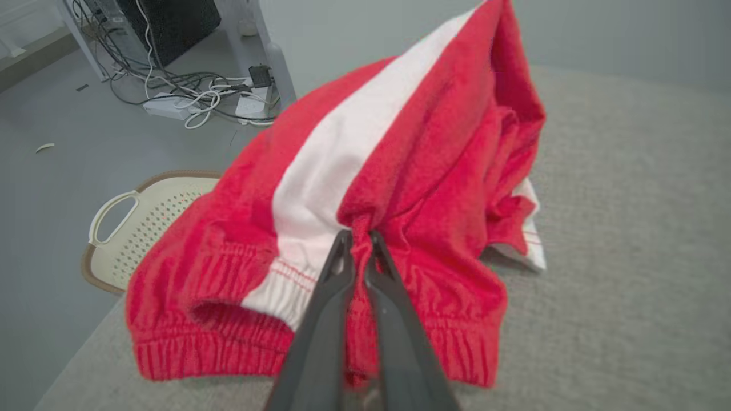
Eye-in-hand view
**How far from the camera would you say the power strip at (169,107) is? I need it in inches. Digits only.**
42.3

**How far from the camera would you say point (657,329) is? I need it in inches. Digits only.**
3.9

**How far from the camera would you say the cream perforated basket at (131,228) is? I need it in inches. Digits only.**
21.1

